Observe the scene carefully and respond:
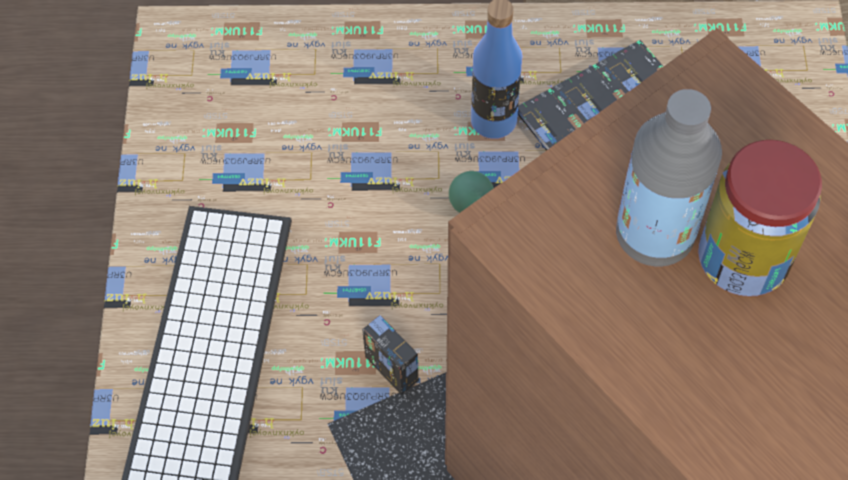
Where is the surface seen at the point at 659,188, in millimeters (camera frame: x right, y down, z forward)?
(171, -37, 1055)

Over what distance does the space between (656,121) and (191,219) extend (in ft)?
2.924

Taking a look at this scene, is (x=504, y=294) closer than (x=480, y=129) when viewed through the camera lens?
Yes

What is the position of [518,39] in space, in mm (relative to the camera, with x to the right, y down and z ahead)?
(127, -269, 1955)

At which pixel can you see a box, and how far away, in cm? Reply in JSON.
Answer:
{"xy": [390, 354], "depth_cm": 164.6}

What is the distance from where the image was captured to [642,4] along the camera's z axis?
1982 millimetres

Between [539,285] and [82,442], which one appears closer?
[539,285]

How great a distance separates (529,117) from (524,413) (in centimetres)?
66.1

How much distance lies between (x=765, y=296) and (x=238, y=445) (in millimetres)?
736

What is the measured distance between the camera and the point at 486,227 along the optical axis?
1.172 meters

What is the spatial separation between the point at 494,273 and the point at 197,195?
77.5cm

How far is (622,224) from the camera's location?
1140 millimetres

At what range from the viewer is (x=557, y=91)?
1.897 metres

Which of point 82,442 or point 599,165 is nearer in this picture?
point 599,165

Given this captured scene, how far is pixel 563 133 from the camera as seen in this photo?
186.6 cm

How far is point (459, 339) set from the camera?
4.351ft

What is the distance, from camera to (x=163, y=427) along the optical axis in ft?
5.490

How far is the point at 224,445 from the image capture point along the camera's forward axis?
1.662 meters
